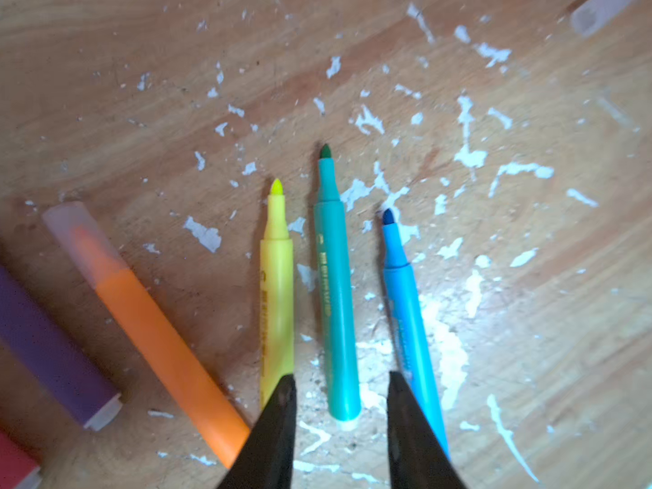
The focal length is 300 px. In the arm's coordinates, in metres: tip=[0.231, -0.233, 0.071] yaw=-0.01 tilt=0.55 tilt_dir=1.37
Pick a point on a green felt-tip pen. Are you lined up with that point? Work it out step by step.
Green felt-tip pen: pixel (333, 257)
Spot straight below the gripper: (322, 340)
Error right in the picture ≈ 0.005 m
Error up in the picture ≈ 0.036 m
Picture right, in the arm's axes = (cos(yaw), sin(yaw)) = (cos(-0.01), sin(-0.01)) = (1.000, -0.010)
Picture up, in the arm's axes = (-sin(yaw), cos(yaw)) = (0.010, 1.000)
Move = error right × picture right + error up × picture up = 0.005 × (1.000, -0.010) + 0.036 × (0.010, 1.000) = (0.005, 0.036) m
New position = tip + move = (0.231, -0.233) + (0.005, 0.036) = (0.236, -0.197) m
Distance to move = √(0.005² + 0.036²) = 0.036 m
Lined up (within 0.02 m)? 0.036 ≥ 0.02, so no
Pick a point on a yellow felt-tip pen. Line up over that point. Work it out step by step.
Yellow felt-tip pen: pixel (276, 244)
Spot straight below the gripper: (322, 340)
Error right in the picture ≈ -0.021 m
Error up in the picture ≈ 0.042 m
Picture right, in the arm's axes = (cos(yaw), sin(yaw)) = (cos(-0.01), sin(-0.01)) = (1.000, -0.010)
Picture up, in the arm's axes = (-sin(yaw), cos(yaw)) = (0.010, 1.000)
Move = error right × picture right + error up × picture up = -0.021 × (1.000, -0.010) + 0.042 × (0.010, 1.000) = (-0.021, 0.042) m
New position = tip + move = (0.231, -0.233) + (-0.021, 0.042) = (0.210, -0.191) m
Distance to move = √((-0.021)² + 0.042²) = 0.047 m
Lined up before the move (within 0.02 m)? 0.047 ≥ 0.02, so no
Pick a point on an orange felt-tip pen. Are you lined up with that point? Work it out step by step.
Orange felt-tip pen: pixel (224, 431)
Spot straight below the gripper: (322, 340)
Error right in the picture ≈ -0.044 m
Error up in the picture ≈ -0.036 m
Picture right, in the arm's axes = (cos(yaw), sin(yaw)) = (cos(-0.01), sin(-0.01)) = (1.000, -0.010)
Picture up, in the arm's axes = (-sin(yaw), cos(yaw)) = (0.010, 1.000)
Move = error right × picture right + error up × picture up = -0.044 × (1.000, -0.010) + (-0.036) × (0.010, 1.000) = (-0.044, -0.036) m
New position = tip + move = (0.231, -0.233) + (-0.044, -0.036) = (0.187, -0.269) m
Distance to move = √((-0.044)² + (-0.036)²) = 0.057 m
Lined up (within 0.02 m)? 0.057 ≥ 0.02, so no
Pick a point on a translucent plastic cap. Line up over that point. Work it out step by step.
Translucent plastic cap: pixel (71, 223)
Spot straight below the gripper: (322, 340)
Error right in the picture ≈ -0.110 m
Error up in the picture ≈ 0.051 m
Picture right, in the arm's axes = (cos(yaw), sin(yaw)) = (cos(-0.01), sin(-0.01)) = (1.000, -0.010)
Picture up, in the arm's axes = (-sin(yaw), cos(yaw)) = (0.010, 1.000)
Move = error right × picture right + error up × picture up = -0.110 × (1.000, -0.010) + 0.051 × (0.010, 1.000) = (-0.109, 0.052) m
New position = tip + move = (0.231, -0.233) + (-0.109, 0.052) = (0.122, -0.181) m
Distance to move = √((-0.109)² + 0.052²) = 0.121 m
Lined up before the move (within 0.02 m)? 0.121 ≥ 0.02, so no
